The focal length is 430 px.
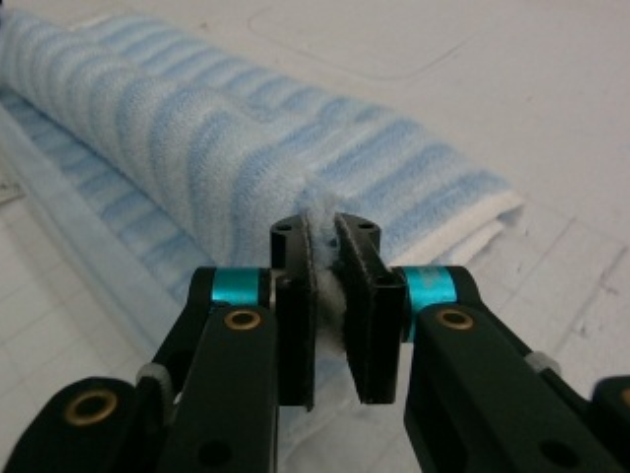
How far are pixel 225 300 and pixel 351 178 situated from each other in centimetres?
10.6

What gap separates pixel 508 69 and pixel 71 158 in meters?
0.25

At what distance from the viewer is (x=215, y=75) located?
0.808 ft

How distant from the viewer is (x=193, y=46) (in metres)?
0.27

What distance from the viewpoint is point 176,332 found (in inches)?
2.82

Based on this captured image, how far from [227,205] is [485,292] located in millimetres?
97

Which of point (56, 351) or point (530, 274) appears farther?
point (530, 274)

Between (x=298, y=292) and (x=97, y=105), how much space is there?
0.15 m

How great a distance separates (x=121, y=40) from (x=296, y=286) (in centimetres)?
26.4

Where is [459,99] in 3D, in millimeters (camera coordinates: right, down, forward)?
(78, -74, 239)

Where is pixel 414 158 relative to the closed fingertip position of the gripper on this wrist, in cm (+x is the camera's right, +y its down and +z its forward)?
(4.2, -3.8, 6.7)

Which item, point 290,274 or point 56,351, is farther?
point 56,351

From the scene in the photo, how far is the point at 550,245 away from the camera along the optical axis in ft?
0.56

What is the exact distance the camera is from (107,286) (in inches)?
6.28

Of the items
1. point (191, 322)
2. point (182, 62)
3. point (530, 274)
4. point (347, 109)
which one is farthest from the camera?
point (182, 62)

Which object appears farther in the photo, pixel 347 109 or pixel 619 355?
pixel 347 109

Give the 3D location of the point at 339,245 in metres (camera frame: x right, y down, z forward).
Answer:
(0.005, 0.002, 0.101)

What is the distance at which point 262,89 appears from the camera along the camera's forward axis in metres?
0.24

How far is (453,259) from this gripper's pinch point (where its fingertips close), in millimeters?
69

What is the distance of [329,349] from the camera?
0.304 feet

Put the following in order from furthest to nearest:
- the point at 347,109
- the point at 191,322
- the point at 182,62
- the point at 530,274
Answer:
the point at 182,62 > the point at 347,109 > the point at 530,274 > the point at 191,322

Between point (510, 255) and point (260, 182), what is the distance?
0.11 m

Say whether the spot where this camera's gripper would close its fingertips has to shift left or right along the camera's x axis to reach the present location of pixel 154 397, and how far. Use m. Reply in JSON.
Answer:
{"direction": "left", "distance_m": 0.021}

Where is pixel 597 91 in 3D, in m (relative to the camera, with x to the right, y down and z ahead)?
(0.150, -0.078, 0.242)

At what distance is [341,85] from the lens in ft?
0.82

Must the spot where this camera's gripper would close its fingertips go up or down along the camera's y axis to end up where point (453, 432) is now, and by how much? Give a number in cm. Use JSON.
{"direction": "down", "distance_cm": 2.1}

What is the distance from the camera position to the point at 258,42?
291mm
